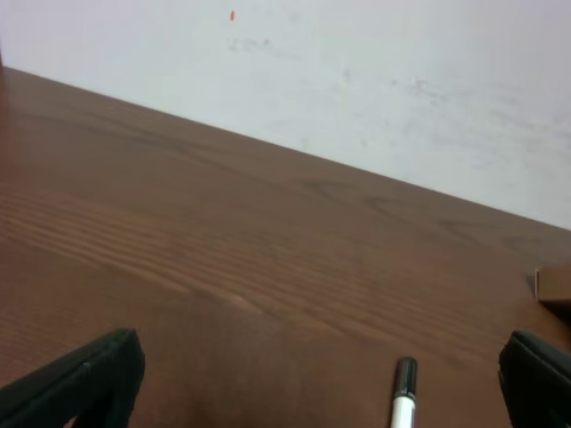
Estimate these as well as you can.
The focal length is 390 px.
(1) Please tell me the depth of pixel (174, 335) as seen from the camera.
Options: 12.6 cm | 19.3 cm | 29.5 cm
Solution: 29.5 cm
(2) Now find how far pixel (236, 219) is from pixel (113, 212).
Options: 12.3 cm | 7.2 cm | 21.0 cm
Solution: 12.3 cm
(3) I'm wondering how far pixel (208, 293) is from pixel (174, 335).
Options: 5.1 cm | 10.4 cm | 7.3 cm | 14.9 cm
Solution: 5.1 cm
(4) Check: pixel (236, 219) nearer than 90 cm to camera?
Options: Yes | No
Solution: Yes
(5) Where along the depth axis is pixel (214, 88), counting from the camera?
Options: 28.7 cm | 61.2 cm
Solution: 61.2 cm
(6) In terms of distance from the camera, by what margin does pixel (389, 90) exceed pixel (113, 212)?
Options: 26.4 cm | 47.0 cm | 83.8 cm | 14.8 cm
Solution: 14.8 cm
(7) How far back from the lens is pixel (208, 293)?
Options: 15.6 cm | 33.7 cm
Solution: 33.7 cm
